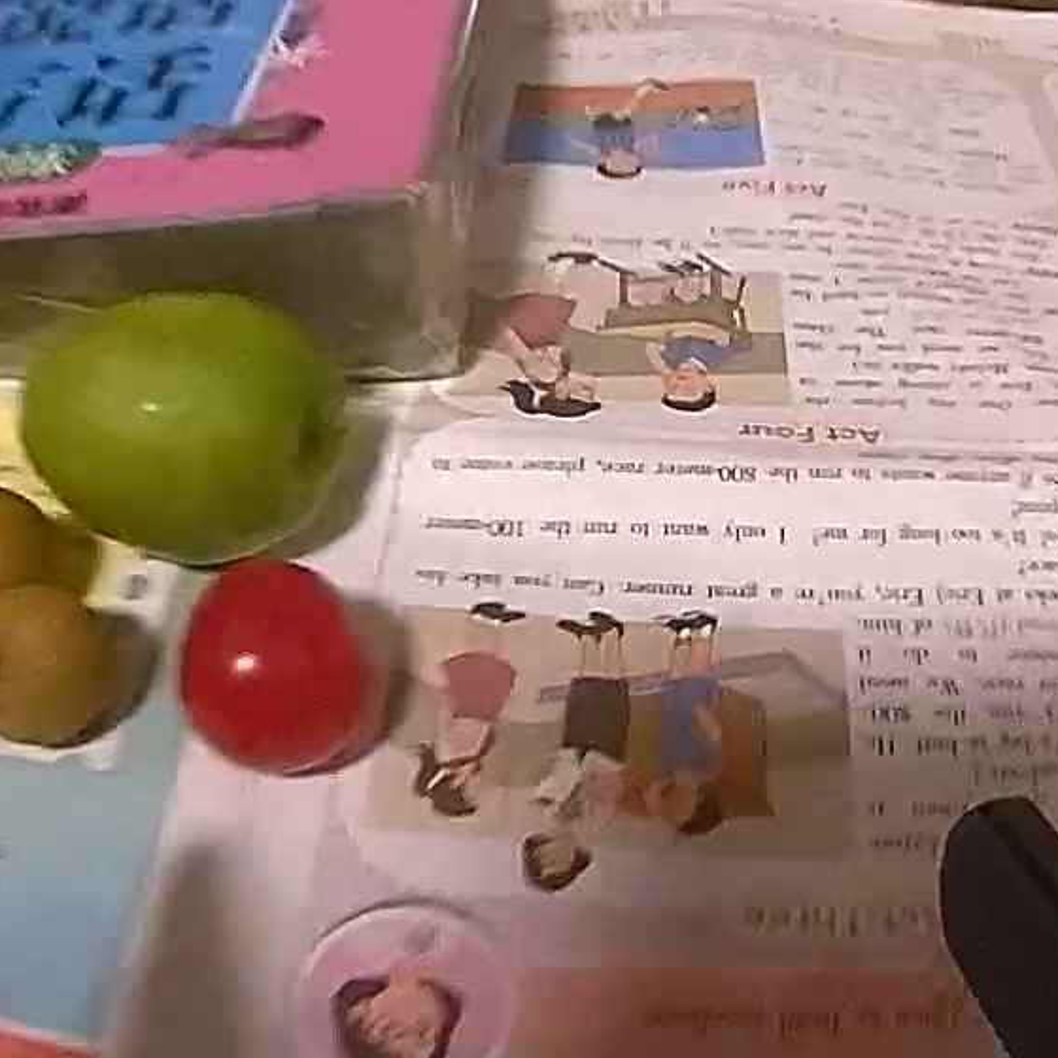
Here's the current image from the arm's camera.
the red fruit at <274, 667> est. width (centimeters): 2.6
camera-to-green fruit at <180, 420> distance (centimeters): 16.4
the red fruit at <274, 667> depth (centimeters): 14.6
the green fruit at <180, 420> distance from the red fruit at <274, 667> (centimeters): 4.1
